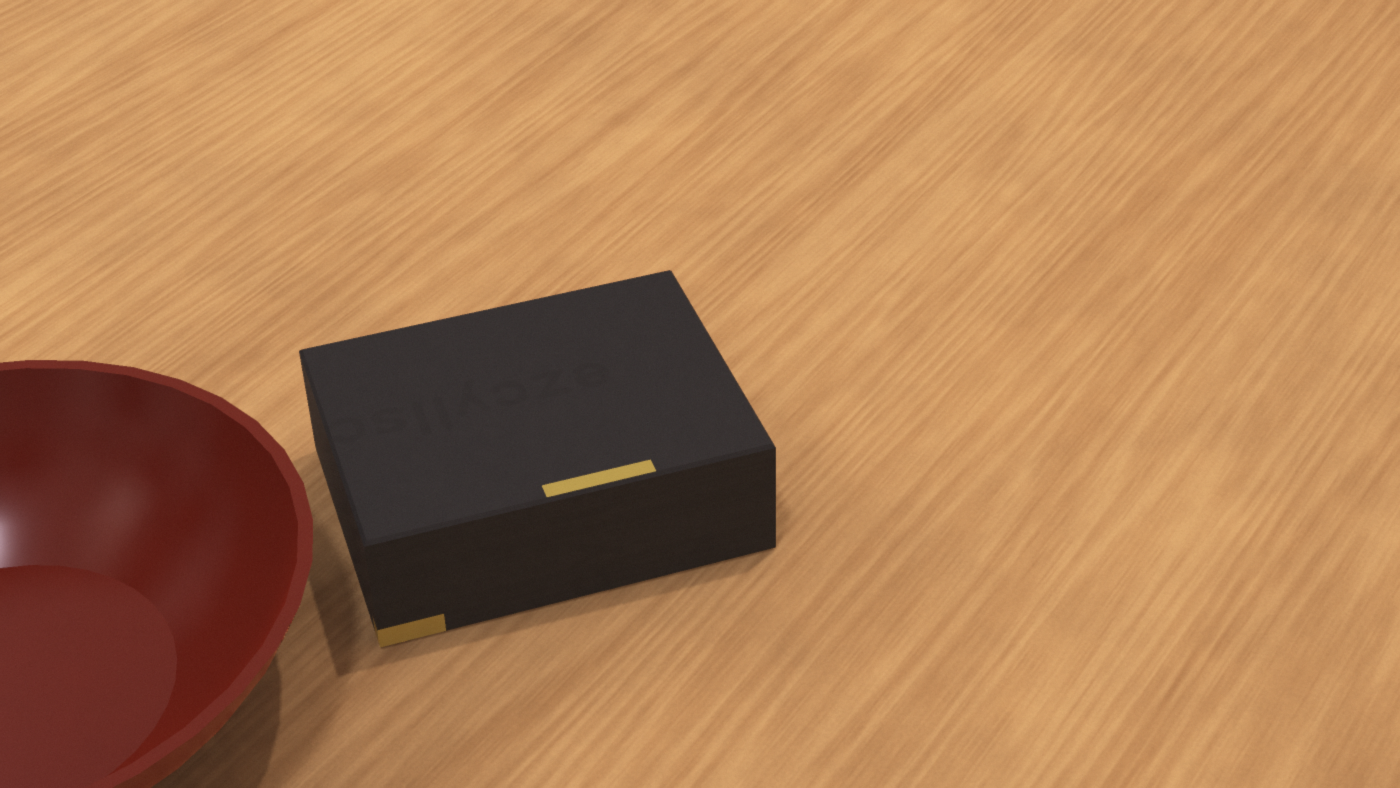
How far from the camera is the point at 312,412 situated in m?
0.484

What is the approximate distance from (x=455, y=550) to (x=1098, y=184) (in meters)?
0.232

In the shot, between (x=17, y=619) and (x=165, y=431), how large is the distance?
5.0 cm

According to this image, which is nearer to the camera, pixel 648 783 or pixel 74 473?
pixel 648 783

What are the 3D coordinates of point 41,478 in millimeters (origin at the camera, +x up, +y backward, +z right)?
(-19, -470, -145)

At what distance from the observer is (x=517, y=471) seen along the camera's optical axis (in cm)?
44.6

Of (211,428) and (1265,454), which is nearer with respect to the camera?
(211,428)

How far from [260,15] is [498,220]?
14.4 cm

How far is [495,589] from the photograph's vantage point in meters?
0.449

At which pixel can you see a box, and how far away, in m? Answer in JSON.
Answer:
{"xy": [536, 454], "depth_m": 0.450}

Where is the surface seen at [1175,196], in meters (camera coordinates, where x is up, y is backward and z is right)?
(0.053, -0.577, 0.129)

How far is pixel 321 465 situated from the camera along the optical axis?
494mm

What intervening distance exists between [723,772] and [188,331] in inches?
7.86

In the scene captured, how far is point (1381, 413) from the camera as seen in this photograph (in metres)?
0.503

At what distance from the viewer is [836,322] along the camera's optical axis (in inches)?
21.08

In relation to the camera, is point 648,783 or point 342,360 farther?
point 342,360

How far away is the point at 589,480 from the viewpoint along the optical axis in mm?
443

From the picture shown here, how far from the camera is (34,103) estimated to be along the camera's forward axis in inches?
24.73
